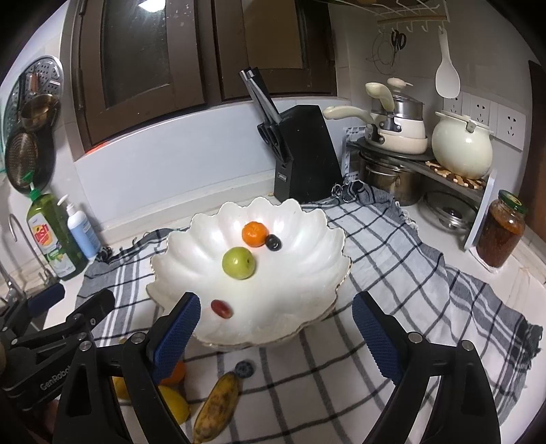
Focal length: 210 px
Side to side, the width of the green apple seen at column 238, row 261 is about 5.0 centimetres.
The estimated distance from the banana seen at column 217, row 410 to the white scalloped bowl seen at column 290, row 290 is 19.3 centimetres.
